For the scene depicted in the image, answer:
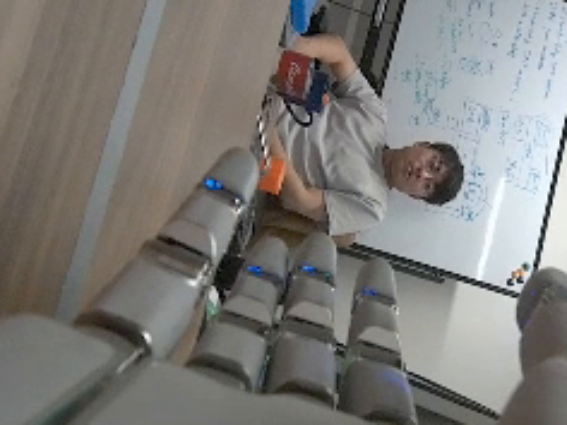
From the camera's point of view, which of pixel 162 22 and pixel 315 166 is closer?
pixel 162 22

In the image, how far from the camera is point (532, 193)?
1.94 meters

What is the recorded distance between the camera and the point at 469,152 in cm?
198.7

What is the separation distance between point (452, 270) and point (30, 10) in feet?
6.19

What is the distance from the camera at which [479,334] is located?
2182 millimetres

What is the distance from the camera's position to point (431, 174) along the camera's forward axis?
1.73 m

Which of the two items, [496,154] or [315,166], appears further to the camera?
[496,154]

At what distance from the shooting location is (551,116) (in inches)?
78.19

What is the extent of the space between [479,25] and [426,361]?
1.31 m

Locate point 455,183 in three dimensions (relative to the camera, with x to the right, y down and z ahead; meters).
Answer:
(0.602, -0.095, 1.776)

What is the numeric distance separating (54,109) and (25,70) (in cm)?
2.0

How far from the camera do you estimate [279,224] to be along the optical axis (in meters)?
1.73

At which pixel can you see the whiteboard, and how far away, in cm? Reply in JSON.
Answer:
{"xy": [481, 114], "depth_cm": 200.7}

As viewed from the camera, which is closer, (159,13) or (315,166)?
(159,13)

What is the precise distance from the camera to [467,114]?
2.01 metres

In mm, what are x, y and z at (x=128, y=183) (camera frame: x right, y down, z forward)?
(-72, -12, 295)

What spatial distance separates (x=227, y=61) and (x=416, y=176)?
1.42 meters

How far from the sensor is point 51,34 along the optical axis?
212mm
